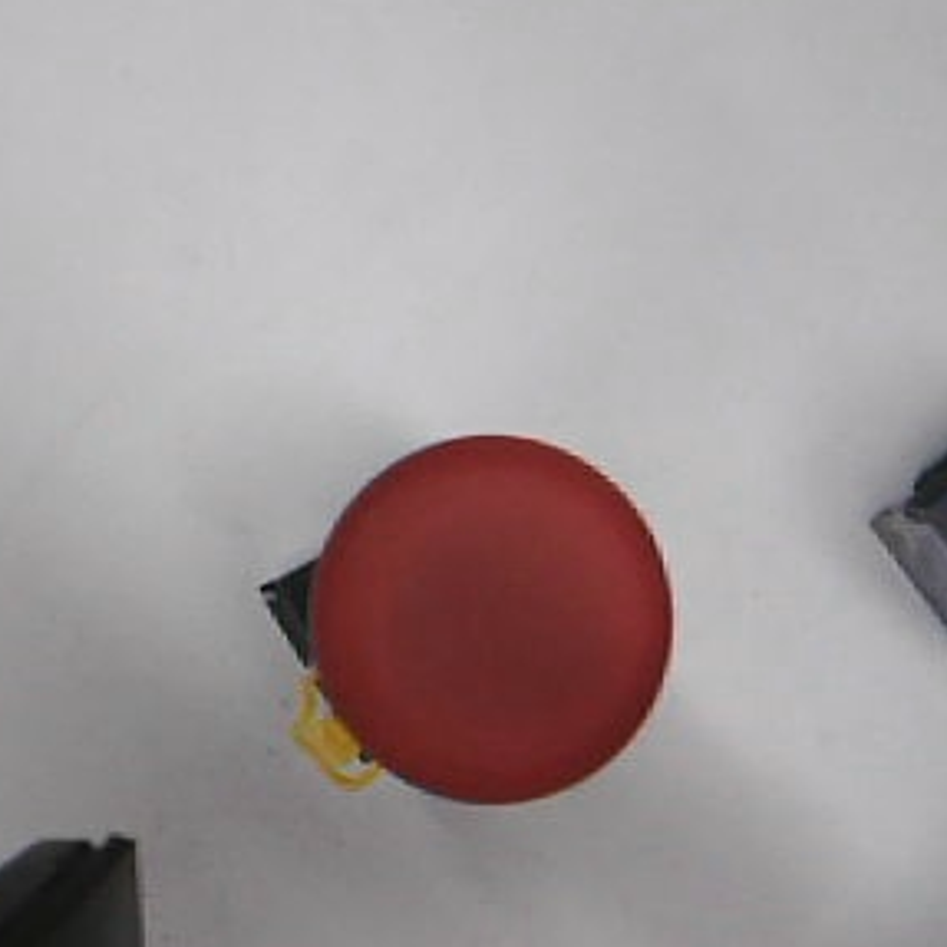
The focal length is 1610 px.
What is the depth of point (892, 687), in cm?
25.5
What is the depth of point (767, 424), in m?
0.251
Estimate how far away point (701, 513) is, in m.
0.249
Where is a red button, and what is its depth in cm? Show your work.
Position in the image: (493, 592)
Opposite edges: (491, 437), (491, 800)
Size in the image = 800 - 437 = 363 px
Actual size ~ 3.8 cm
Depth = focal length * actual size / size in the image = 1610 * 3.8 / 363 = 16.9 cm
